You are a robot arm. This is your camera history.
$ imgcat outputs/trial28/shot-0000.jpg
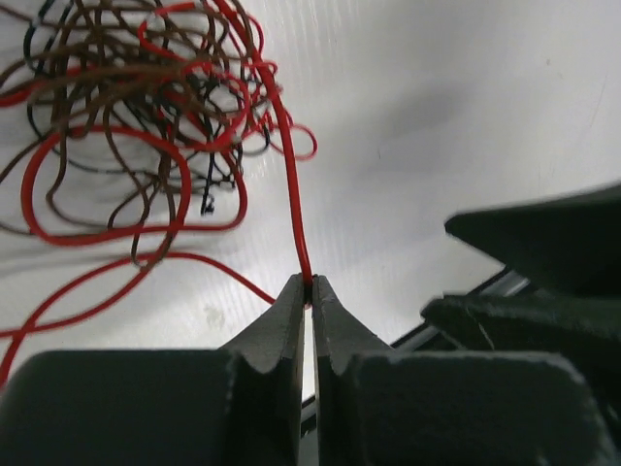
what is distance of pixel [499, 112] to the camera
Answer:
approximately 0.258 meters
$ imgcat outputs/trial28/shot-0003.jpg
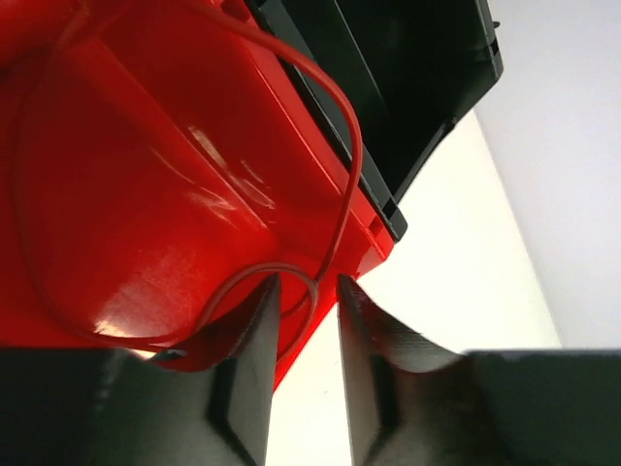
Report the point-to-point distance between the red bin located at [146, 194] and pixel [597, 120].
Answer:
approximately 0.336 meters
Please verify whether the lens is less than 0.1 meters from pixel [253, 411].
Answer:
yes
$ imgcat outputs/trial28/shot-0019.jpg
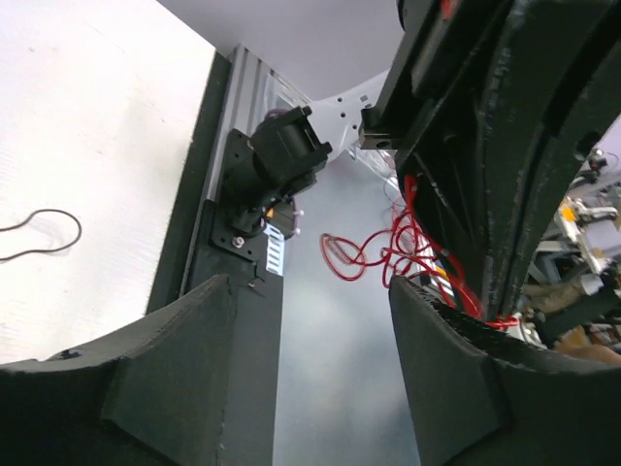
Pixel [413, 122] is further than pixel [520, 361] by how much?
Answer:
approximately 0.101 meters
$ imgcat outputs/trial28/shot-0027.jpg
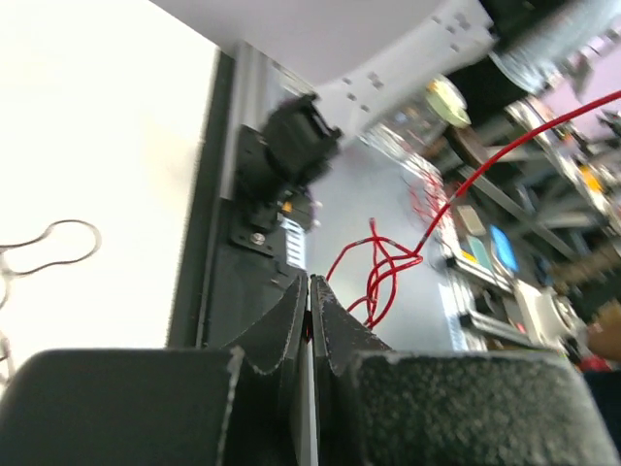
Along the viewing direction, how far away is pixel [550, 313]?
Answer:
approximately 0.864 meters
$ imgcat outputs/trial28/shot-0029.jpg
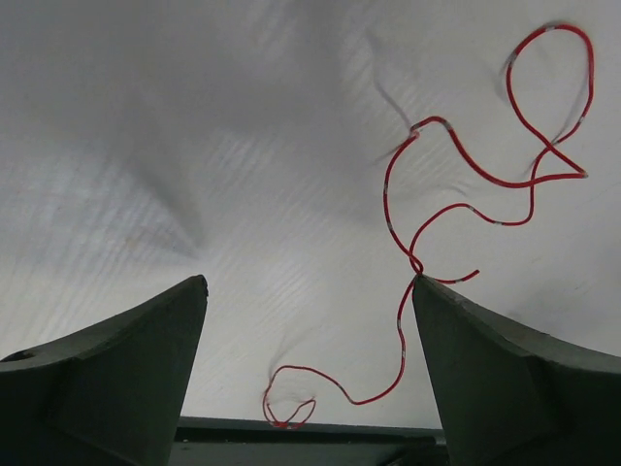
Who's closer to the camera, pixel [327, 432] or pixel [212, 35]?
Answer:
pixel [212, 35]
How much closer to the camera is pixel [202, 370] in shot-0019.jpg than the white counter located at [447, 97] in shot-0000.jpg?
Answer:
0.124 meters
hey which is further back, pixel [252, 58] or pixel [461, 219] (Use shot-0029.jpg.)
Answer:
pixel [461, 219]
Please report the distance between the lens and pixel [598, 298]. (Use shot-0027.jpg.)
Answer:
approximately 0.858 meters
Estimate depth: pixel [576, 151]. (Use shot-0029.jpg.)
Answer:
approximately 0.163 meters
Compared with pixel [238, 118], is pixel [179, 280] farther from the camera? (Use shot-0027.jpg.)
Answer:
no
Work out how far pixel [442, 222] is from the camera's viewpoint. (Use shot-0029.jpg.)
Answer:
approximately 0.175 meters
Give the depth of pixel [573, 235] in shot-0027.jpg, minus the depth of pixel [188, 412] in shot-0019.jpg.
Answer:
3.978 meters
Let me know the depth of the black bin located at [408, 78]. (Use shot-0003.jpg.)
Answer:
approximately 0.249 meters
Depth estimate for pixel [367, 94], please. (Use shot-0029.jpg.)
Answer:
approximately 0.119 meters
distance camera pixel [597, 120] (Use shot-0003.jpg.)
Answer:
approximately 0.299 meters
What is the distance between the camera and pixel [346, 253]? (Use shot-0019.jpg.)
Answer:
approximately 0.650 meters
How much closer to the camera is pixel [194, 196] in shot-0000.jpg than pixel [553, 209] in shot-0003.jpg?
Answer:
0.237 meters
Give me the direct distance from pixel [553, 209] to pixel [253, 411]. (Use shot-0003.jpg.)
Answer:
approximately 0.435 meters
